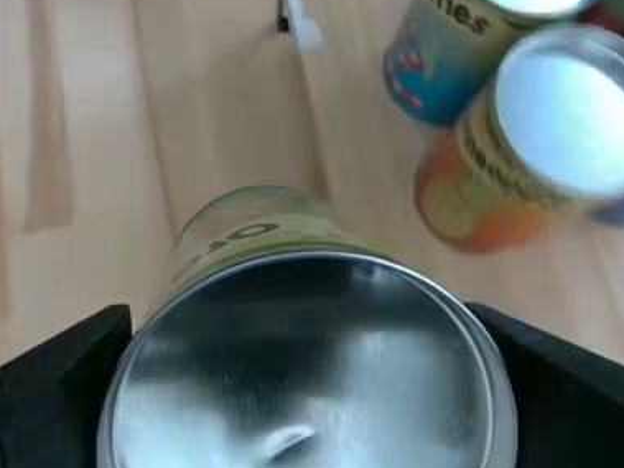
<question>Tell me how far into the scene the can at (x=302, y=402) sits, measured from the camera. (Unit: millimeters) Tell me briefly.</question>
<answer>The can at (x=302, y=402) sits 94 mm from the camera.</answer>
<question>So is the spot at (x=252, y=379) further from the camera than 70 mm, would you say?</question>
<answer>yep</answer>
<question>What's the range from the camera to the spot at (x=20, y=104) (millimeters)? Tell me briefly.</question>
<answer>From the viewpoint of this photo, the spot at (x=20, y=104) is 327 mm away.</answer>
